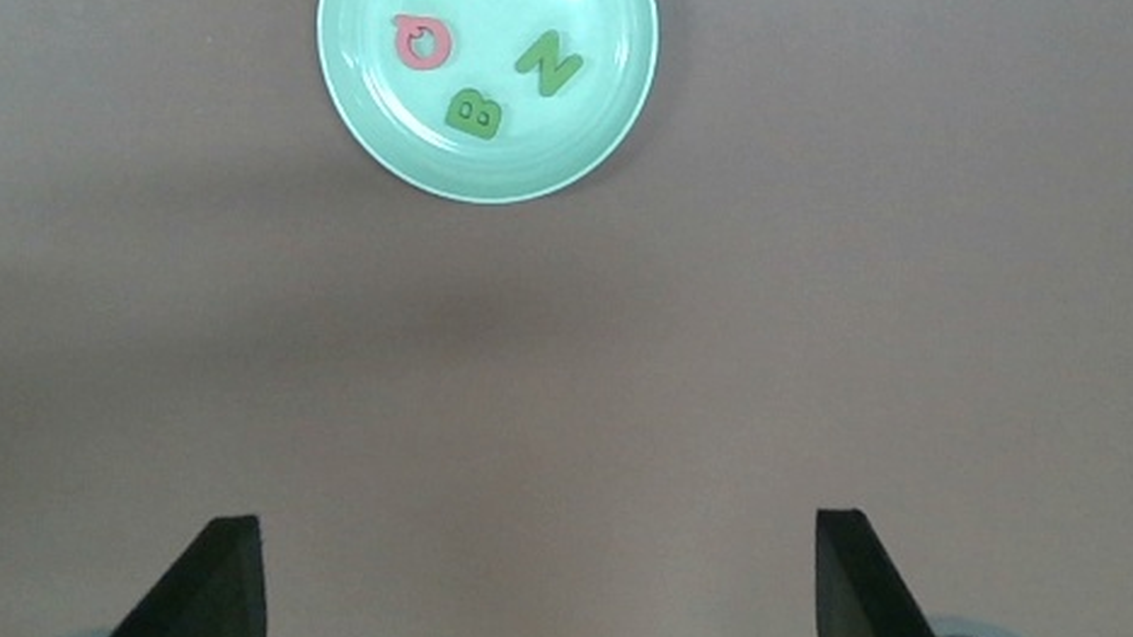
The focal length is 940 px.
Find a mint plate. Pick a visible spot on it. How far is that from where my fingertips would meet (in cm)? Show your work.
Where the fingertips would meet: pixel (539, 529), depth ≈ 16.4 cm
Mint plate: pixel (366, 88), depth ≈ 56.3 cm
Ahead = object depth - fingertip depth = 56.3 - 16.4 = 39.9 cm
Right of the fingertips ≈ -13.0 cm
Down from the fingertips ≈ -12.0 cm
Straight-line distance = √(ahead² + right² + down²) = √(39.9² + (-13.0)² + (-12.0)²) = 43.6 cm
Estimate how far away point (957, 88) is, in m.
0.573
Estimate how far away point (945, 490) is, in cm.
61.9
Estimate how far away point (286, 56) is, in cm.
57.4
